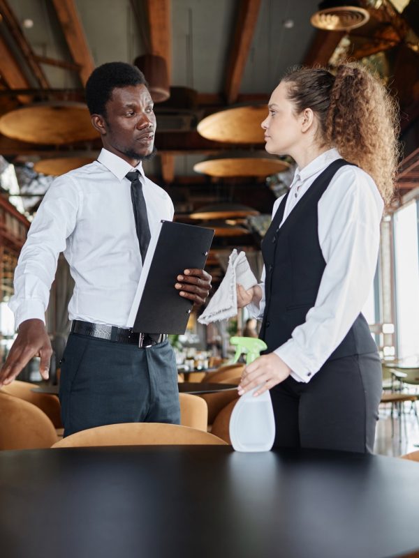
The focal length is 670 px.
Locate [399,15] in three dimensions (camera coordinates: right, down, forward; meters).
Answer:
(1.78, -2.48, 6.32)

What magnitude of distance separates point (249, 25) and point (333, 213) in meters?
4.95

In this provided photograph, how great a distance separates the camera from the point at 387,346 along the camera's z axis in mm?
10961

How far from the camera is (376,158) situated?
5.37 ft

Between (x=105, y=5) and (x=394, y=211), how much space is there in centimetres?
584

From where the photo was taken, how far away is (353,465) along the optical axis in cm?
127

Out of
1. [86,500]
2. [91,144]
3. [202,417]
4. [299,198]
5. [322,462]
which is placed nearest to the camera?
[86,500]

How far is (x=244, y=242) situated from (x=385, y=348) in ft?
24.3

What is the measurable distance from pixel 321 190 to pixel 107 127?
881 millimetres

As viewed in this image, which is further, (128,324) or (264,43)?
(264,43)

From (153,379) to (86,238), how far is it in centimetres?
46

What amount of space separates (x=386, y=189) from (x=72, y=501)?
1097mm

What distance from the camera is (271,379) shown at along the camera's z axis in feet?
4.60

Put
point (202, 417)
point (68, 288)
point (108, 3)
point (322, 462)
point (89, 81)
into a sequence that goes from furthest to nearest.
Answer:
point (68, 288) > point (108, 3) > point (202, 417) > point (89, 81) > point (322, 462)

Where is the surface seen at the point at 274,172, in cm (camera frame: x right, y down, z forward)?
(68, -113, 711)

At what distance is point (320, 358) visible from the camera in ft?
4.64

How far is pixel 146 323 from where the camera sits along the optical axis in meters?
1.86

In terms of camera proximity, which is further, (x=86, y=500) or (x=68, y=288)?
(x=68, y=288)

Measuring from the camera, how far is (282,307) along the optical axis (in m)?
1.60

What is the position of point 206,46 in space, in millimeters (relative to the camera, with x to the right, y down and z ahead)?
(-35, -2585, 7457)

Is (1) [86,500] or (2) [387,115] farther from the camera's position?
(2) [387,115]

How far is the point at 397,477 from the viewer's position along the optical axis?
119 cm

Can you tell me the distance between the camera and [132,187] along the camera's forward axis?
208cm
